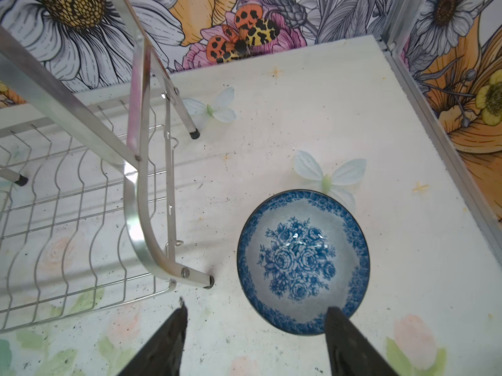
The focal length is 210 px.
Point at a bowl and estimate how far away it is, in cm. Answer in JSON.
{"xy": [302, 252], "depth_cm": 21.2}
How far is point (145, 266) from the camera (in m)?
0.15
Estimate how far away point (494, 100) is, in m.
0.29
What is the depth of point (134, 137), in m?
0.17
